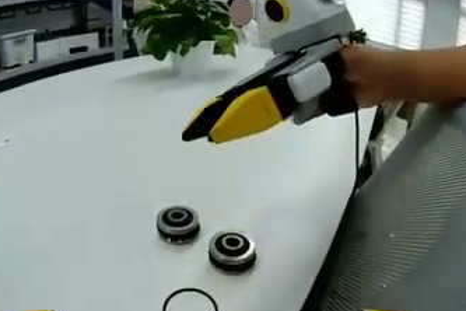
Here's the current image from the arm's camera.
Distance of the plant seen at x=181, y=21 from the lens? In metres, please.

about 0.82 metres

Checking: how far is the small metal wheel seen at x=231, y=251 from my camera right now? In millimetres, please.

about 254 millimetres

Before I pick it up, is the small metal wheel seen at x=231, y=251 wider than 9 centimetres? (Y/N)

N

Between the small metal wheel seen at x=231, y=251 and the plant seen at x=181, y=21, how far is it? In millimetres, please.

about 803 millimetres

